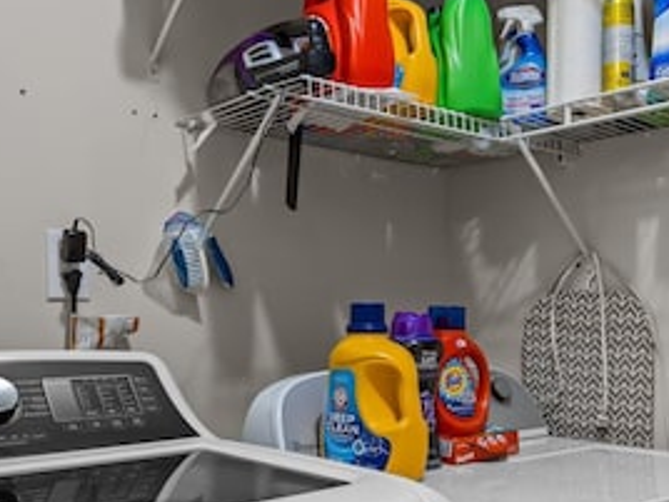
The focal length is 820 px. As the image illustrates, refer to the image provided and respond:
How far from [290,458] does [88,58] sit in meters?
1.06

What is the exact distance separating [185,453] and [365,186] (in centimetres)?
118

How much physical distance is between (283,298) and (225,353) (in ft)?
0.73

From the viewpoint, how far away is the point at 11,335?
172cm

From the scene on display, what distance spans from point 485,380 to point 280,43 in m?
0.85

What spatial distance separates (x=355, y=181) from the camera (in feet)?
7.68

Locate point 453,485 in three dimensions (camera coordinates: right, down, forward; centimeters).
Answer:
(22, 44, 151)

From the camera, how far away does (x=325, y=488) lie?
1.10 m

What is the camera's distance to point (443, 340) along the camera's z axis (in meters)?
1.83

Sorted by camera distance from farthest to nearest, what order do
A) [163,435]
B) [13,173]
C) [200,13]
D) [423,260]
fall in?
1. [423,260]
2. [200,13]
3. [13,173]
4. [163,435]

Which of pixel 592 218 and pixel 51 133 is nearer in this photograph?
pixel 51 133

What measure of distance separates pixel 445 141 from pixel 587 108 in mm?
355

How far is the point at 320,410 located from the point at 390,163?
0.97 meters

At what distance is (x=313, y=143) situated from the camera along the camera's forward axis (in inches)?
87.9

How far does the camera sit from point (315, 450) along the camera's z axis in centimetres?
165

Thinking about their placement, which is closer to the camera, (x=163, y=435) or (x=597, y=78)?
(x=163, y=435)

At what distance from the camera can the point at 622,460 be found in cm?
176

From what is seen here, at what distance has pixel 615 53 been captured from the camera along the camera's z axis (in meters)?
1.88

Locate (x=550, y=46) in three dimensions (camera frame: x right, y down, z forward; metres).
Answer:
(0.52, -0.48, 2.01)

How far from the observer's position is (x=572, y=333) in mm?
2182

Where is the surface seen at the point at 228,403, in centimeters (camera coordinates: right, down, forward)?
(-26, 38, 201)

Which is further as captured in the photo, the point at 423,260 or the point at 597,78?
the point at 423,260

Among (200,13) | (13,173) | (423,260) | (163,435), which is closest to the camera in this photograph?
(163,435)
